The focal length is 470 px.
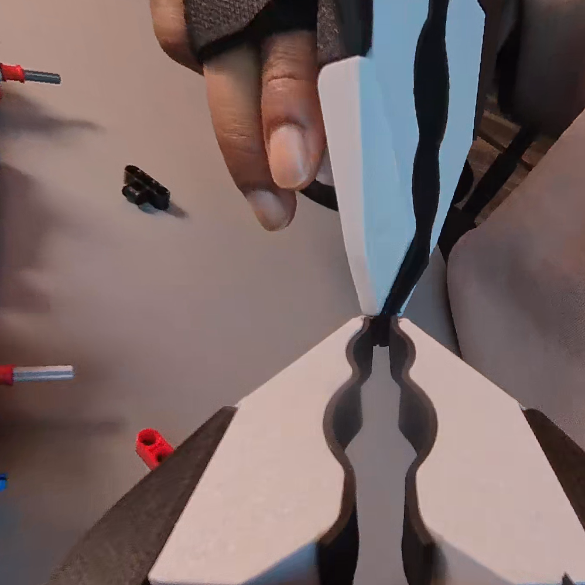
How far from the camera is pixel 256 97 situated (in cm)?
14.5

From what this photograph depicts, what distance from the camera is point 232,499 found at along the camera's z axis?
0.075 m

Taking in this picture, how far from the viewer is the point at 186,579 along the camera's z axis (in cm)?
6.3

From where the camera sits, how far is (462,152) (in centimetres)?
15.1

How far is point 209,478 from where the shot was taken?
80mm

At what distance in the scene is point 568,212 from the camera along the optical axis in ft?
0.730

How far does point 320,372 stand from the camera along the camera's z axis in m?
0.106

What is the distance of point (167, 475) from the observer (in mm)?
82

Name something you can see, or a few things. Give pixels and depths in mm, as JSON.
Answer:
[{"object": "grey table", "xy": [95, 290], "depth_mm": 209}]
